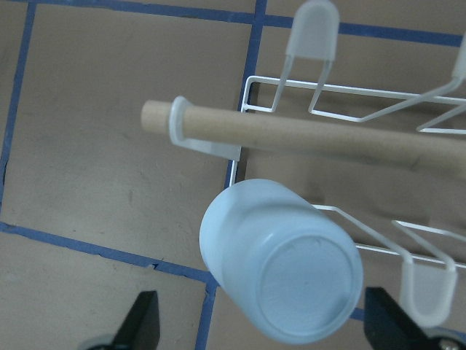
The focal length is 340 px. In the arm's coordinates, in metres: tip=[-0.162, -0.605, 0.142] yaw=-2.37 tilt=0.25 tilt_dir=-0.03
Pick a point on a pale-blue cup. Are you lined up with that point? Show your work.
Pale-blue cup: pixel (280, 262)
Going straight down, the gripper lands at: (260, 299)
Offset right in the picture ≈ 0.012 m
Offset up in the picture ≈ 0.021 m
Picture right, in the arm's axes = (cos(yaw), sin(yaw)) = (cos(-2.37), sin(-2.37)) = (-0.717, -0.697)
Picture up, in the arm's axes = (-sin(yaw), cos(yaw)) = (0.697, -0.717)
Move = offset right · picture right + offset up · picture up = 0.012 · (-0.717, -0.697) + 0.021 · (0.697, -0.717) = (0.006, -0.023) m
Target = tip + move = (-0.162, -0.605) + (0.006, -0.023) = (-0.156, -0.628) m
Distance to move = √(0.006² + (-0.023)²) = 0.024 m
Lined up (within 0.02 m)? 0.024 ≥ 0.02, so no
